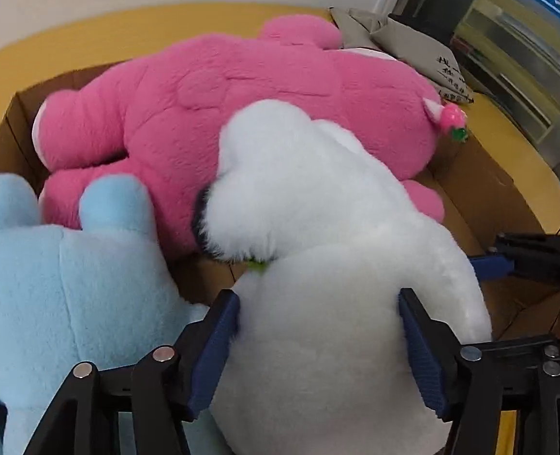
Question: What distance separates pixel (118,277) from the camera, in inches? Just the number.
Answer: 4.4

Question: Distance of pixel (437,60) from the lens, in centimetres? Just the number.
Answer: 51.3

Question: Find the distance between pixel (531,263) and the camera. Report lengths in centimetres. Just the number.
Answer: 13.8

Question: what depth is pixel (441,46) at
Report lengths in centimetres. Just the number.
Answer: 54.3

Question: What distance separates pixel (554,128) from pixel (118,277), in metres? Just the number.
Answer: 0.863

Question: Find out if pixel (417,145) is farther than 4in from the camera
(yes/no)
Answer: yes

